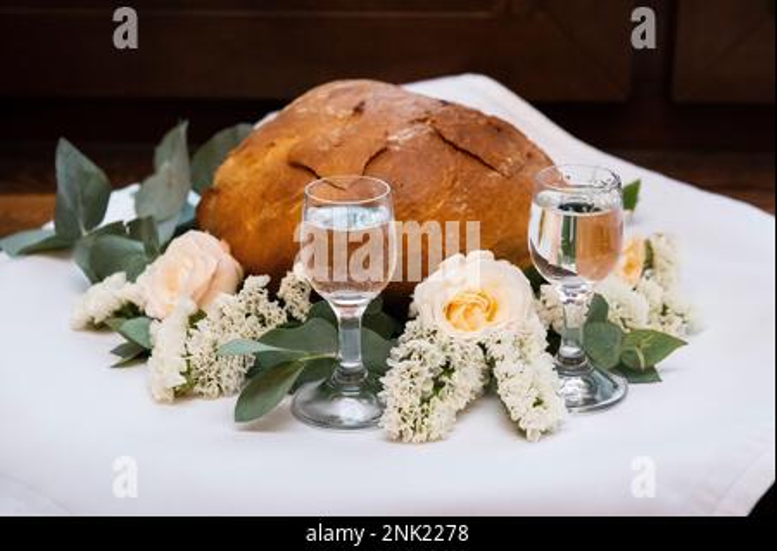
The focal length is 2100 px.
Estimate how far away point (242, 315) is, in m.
1.683
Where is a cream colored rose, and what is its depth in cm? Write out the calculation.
Position in the image: (473, 296)
Edges: (413, 301), (530, 292)
Span in pixels = √((530 - 413)² + (301 - 292)²) = 117 px
Real span ≈ 9.1 cm
Depth = focal length · real span / span in pixels = 2100 · 9.1 / 117 = 163.3 cm
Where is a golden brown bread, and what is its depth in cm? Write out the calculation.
Position in the image: (380, 147)
Edges: (214, 182), (549, 161)
Span in pixels = √((549 - 214)² + (182 - 161)²) = 336 px
Real span ≈ 28.4 cm
Depth = focal length · real span / span in pixels = 2100 · 28.4 / 336 = 177.5 cm
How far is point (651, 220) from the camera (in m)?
2.033
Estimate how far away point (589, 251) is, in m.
1.570
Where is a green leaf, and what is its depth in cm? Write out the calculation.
Position in the image: (166, 180)
Edges: (161, 240), (182, 123)
Span in pixels = √((182 - 161)² + (240 - 123)²) = 119 px
Real span ≈ 11.3 cm
Depth = focal length · real span / span in pixels = 2100 · 11.3 / 119 = 199.4 cm
